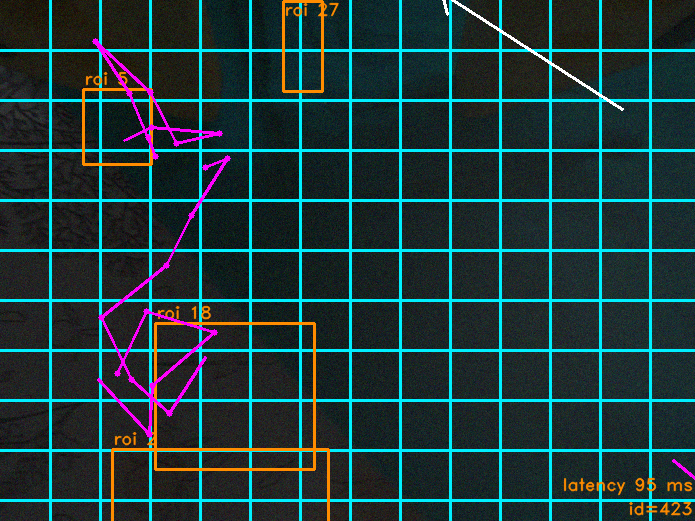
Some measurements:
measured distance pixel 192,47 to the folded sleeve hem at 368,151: 42 millimeters.
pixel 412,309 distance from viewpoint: 95 millimeters.
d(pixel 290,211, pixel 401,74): 45 millimeters.
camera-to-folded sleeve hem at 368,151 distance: 100 millimeters.
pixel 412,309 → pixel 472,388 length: 21 millimeters.
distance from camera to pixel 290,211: 96 millimeters.
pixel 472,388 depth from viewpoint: 92 millimeters.
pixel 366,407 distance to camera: 90 millimeters.
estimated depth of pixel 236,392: 90 millimeters.
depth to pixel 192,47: 79 millimeters.
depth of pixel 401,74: 105 millimeters.
